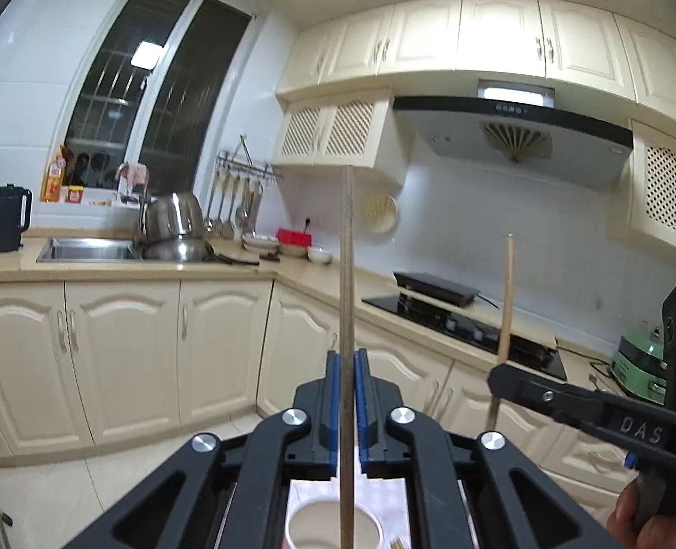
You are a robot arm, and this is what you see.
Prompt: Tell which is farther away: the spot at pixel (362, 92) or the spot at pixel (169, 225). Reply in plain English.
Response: The spot at pixel (362, 92) is more distant.

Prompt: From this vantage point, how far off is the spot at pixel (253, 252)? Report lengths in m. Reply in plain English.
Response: Its depth is about 1.55m.

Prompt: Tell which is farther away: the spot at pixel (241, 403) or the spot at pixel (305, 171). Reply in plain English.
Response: It would be the spot at pixel (305, 171).

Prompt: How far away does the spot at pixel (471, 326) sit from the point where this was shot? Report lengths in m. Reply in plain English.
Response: I'd say 0.93m.

